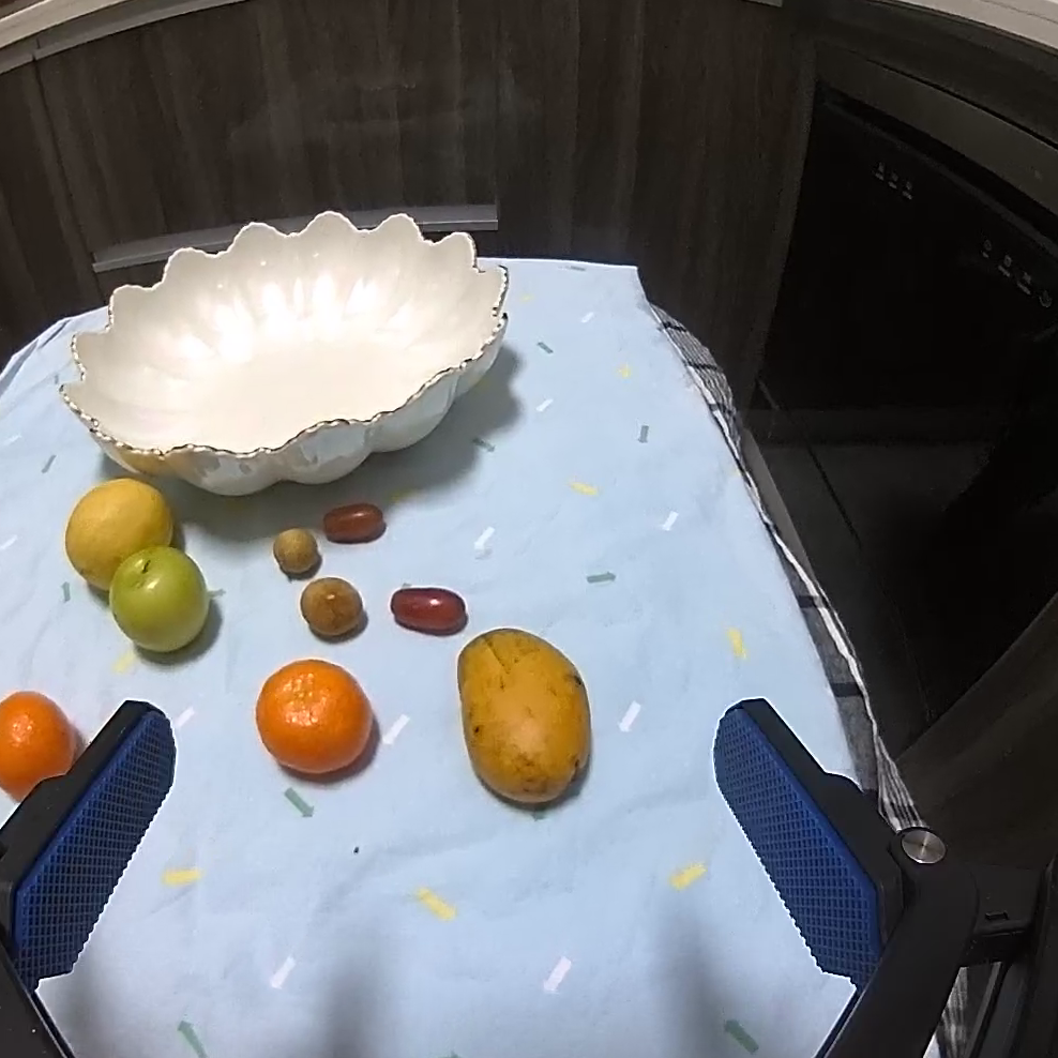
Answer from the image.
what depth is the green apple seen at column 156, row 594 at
10.6 inches
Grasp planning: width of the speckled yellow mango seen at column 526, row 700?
1.8 inches
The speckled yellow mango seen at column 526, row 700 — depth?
9.1 inches
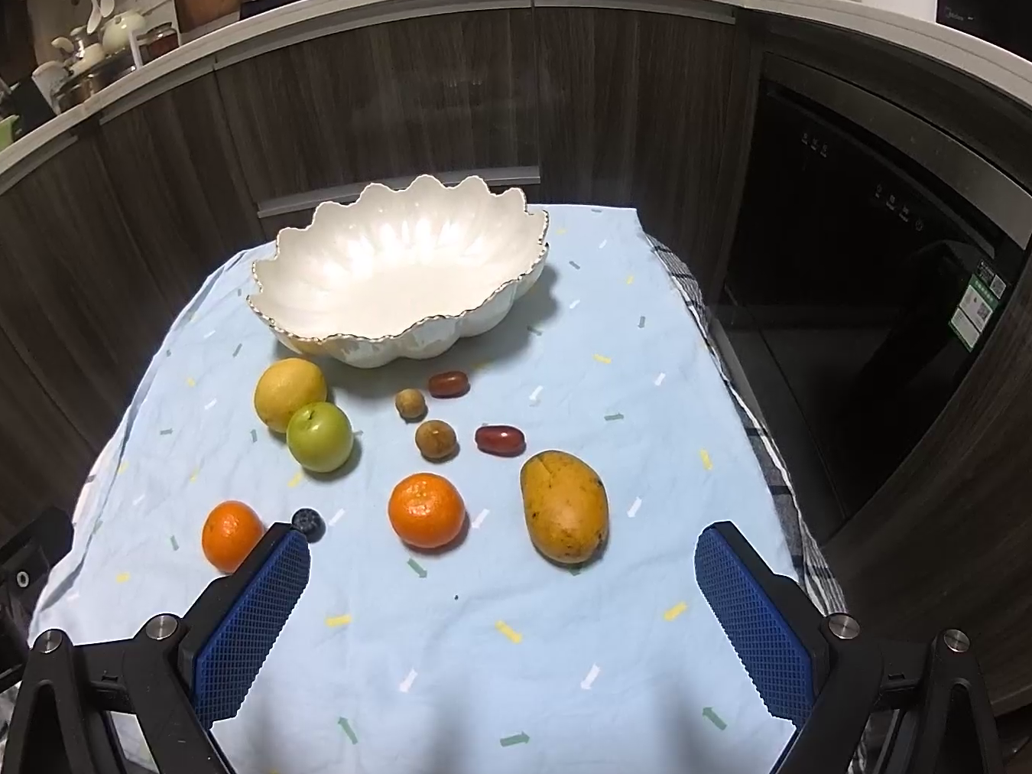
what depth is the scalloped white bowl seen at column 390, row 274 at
18.9 inches
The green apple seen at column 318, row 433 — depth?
11.6 inches
